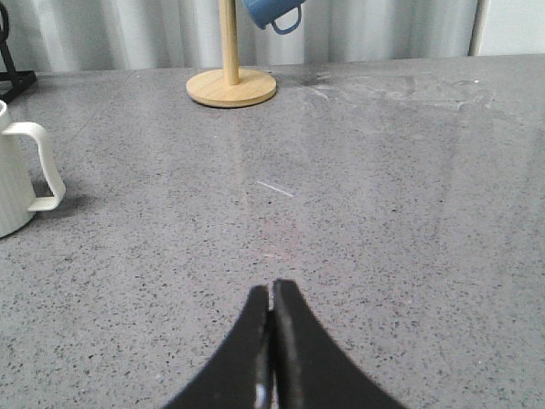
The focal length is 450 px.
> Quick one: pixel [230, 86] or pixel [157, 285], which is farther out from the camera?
It's pixel [230, 86].
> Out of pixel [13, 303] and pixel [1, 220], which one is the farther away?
That would be pixel [1, 220].
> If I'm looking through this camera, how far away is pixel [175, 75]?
I'd say 71.4 cm.
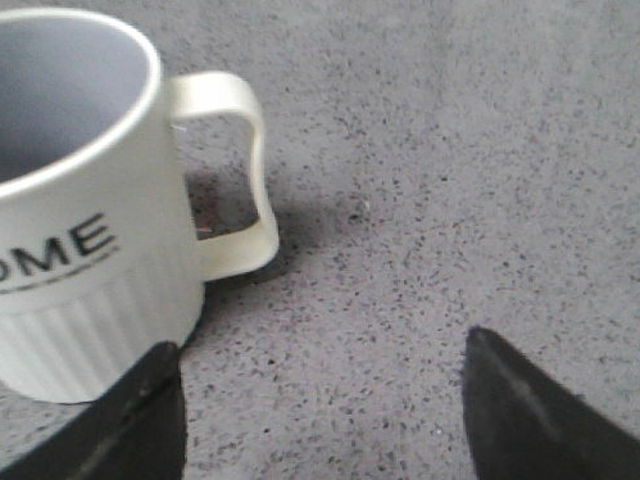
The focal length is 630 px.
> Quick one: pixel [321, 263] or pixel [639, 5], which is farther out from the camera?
It's pixel [639, 5].
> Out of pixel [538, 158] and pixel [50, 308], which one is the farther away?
That would be pixel [538, 158].
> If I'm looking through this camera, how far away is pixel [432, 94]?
I'd say 30.8 cm.
